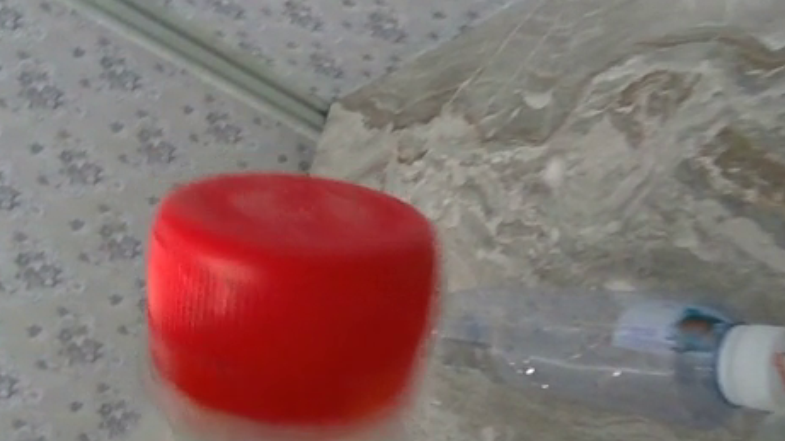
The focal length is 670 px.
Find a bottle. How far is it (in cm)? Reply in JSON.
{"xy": [668, 360], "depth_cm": 29.1}
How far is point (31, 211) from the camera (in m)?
0.667
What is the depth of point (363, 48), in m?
0.691
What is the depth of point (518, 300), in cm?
40.8
